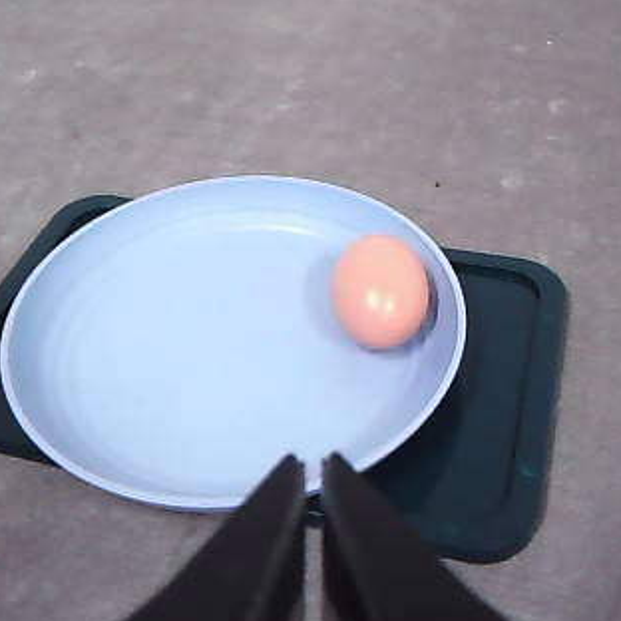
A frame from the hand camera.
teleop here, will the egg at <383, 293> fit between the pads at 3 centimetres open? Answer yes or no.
no
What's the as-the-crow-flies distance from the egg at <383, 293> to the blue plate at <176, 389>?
9.9 centimetres
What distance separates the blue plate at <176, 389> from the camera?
39.2 centimetres
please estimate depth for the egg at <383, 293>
37.9 centimetres
